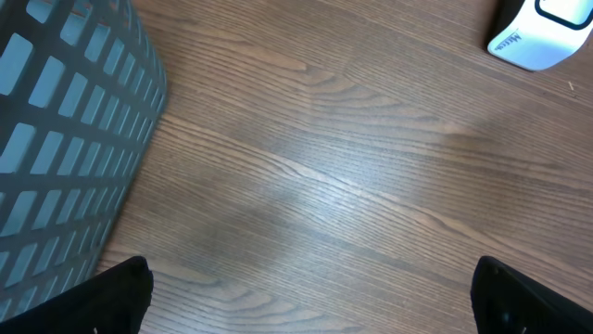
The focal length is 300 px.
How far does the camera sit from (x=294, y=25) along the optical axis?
38.7 cm

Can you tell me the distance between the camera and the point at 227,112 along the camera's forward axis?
1.215ft

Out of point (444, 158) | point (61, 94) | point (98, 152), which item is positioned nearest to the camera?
point (61, 94)

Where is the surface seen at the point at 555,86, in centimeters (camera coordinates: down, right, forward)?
(-11.3, 36.1, 41.6)

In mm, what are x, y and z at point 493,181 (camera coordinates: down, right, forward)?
(18, 260, 397)

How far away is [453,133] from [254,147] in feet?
0.86

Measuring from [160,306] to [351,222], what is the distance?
0.809 feet

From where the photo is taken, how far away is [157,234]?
35.2cm

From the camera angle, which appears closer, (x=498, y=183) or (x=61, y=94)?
(x=61, y=94)

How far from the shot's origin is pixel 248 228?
36.3cm

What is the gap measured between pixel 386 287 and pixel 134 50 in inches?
14.37

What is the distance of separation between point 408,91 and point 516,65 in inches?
6.46

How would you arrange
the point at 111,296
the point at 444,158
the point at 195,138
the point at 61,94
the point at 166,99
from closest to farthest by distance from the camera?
the point at 111,296, the point at 61,94, the point at 166,99, the point at 195,138, the point at 444,158

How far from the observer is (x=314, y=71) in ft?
1.26

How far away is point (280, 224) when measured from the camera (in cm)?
36.6

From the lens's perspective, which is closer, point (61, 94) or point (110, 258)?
point (61, 94)

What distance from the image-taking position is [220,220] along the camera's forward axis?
360 mm

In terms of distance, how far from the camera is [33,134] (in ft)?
0.51

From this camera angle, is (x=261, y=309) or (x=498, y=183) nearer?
(x=261, y=309)

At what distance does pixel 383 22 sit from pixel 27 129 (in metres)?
0.39

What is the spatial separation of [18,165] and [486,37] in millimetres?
513

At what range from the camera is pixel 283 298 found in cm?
36.1

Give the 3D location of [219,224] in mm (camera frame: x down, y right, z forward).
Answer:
(68, -93, 360)
